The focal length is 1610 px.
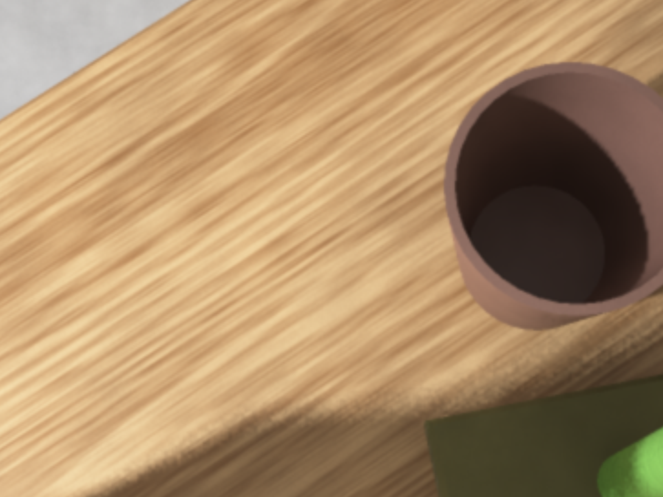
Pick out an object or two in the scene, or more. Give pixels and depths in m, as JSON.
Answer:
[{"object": "cup", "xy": [570, 194], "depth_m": 0.514}]

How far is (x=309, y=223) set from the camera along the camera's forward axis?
1.693ft

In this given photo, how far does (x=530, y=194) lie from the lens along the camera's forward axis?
514mm

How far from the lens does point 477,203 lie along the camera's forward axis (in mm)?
500

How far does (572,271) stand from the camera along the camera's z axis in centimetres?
50.9

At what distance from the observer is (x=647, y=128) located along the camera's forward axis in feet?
1.477

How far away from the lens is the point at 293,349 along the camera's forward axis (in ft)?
1.663
